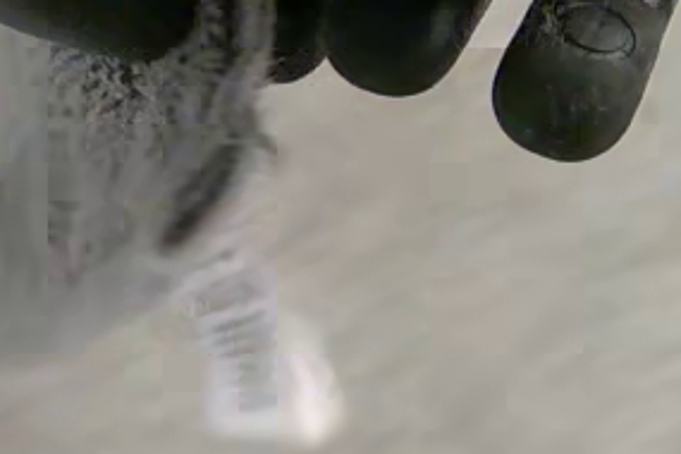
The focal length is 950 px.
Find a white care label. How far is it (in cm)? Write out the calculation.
Position in the image: (268, 388)
Edge pixels: (206, 356), (314, 336)
Span in the image = √((314 - 206)² + (356 - 336)²) = 110 px
Physical span ≈ 6.8 cm
Depth = focal length · physical span / span in the image = 950 · 6.8 / 110 = 58.7 cm
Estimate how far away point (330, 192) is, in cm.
59.4
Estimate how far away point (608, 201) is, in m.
0.59
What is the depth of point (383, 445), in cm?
58.0
